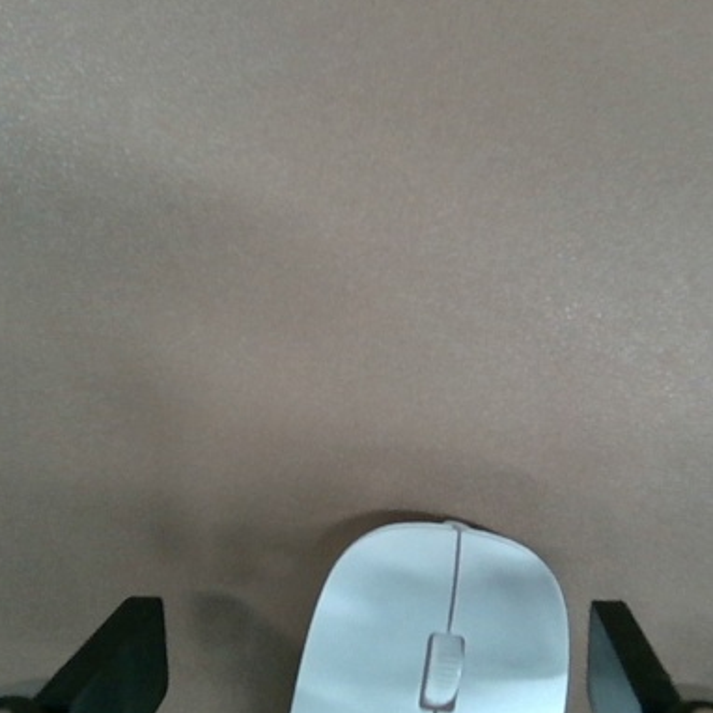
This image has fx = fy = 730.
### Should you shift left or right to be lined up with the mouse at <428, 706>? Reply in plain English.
To grasp the mouse at <428, 706>, the jaws have to slide right.

